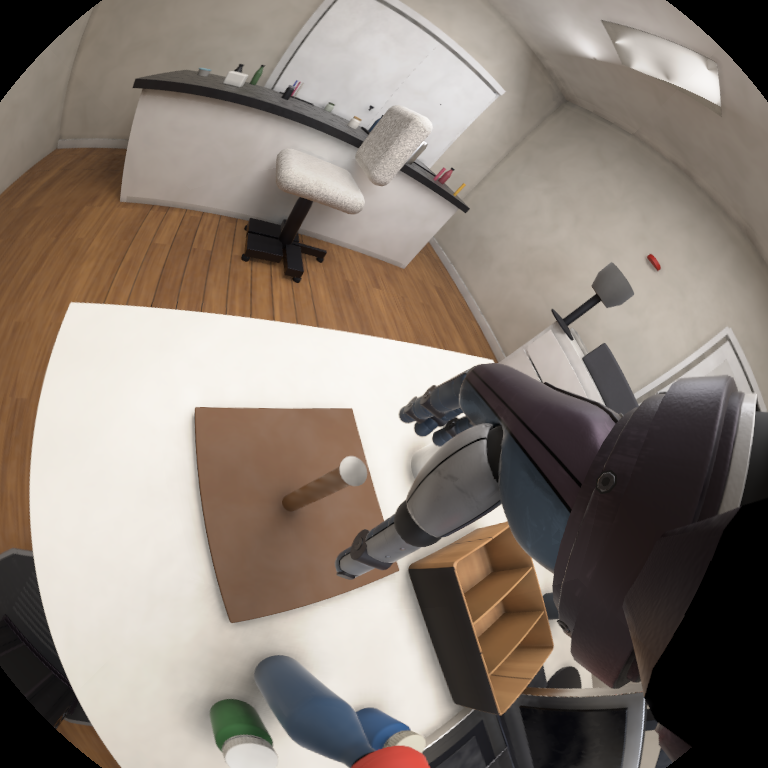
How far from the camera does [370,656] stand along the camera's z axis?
24.1 cm

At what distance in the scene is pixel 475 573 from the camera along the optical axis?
15.48 inches

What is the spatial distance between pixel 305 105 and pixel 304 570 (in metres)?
2.639

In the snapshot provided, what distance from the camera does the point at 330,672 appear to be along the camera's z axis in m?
0.207

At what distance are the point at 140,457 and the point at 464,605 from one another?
1.321ft

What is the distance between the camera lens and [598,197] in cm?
181.6

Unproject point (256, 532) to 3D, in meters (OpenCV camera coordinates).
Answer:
(-0.134, 0.156, 0.253)

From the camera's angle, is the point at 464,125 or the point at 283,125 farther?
the point at 464,125

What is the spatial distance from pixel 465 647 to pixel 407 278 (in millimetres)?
2637

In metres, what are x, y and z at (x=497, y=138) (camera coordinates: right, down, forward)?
(1.349, -2.919, 2.340)

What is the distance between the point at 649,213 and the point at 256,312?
3.244m

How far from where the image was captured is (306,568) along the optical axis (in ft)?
0.857

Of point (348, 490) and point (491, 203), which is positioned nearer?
point (348, 490)

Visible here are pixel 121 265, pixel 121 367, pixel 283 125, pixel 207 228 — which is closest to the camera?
pixel 121 367

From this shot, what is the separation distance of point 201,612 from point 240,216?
217.1cm

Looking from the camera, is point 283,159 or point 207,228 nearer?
point 283,159

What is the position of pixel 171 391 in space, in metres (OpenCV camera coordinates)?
(-0.256, 0.009, 0.280)

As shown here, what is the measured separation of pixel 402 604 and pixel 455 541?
0.456 ft

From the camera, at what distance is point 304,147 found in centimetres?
132.0

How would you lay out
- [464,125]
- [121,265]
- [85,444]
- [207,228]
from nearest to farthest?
[85,444]
[121,265]
[207,228]
[464,125]

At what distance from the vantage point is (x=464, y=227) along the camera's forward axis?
3.157 metres

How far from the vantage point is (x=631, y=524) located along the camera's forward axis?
0.080ft

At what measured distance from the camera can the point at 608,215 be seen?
5.828 feet
